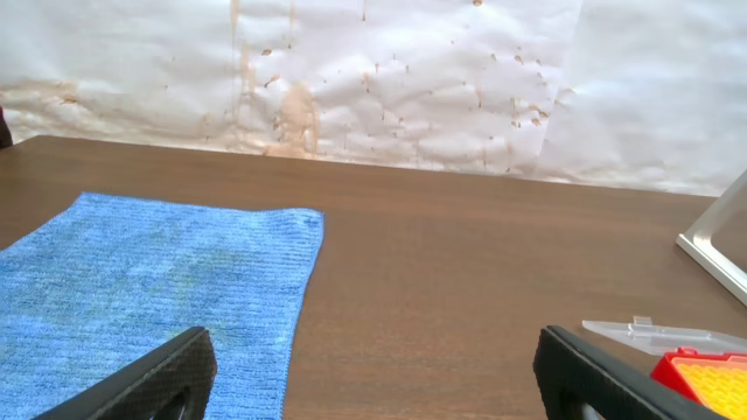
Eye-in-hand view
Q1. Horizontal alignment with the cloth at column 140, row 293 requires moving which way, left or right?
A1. left

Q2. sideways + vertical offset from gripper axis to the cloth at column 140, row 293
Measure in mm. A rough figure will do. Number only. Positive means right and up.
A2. (-212, -140)

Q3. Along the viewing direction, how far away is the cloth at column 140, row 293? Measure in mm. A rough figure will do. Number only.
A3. 334

